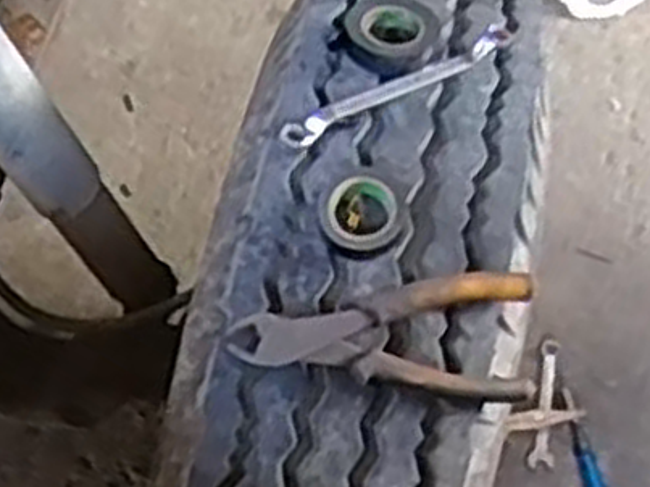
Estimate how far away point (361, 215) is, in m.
0.693
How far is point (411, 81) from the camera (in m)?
0.732
